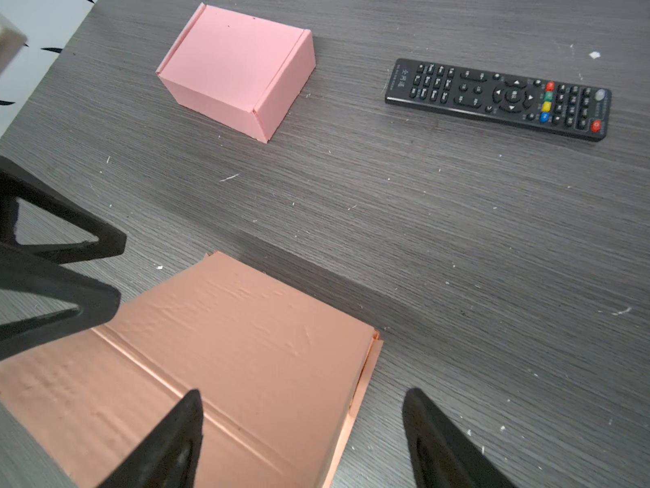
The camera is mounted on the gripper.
1. If the half-formed peach corrugated-cardboard box at x=223, y=332 were knocked straight sideways toward the farther of the photo's left and right edges, which edge would it head for, right or left?
Right.
2. Pulling the black remote at x=567, y=109 toward the side edge of the photo it's closest to: right or left?
Right.
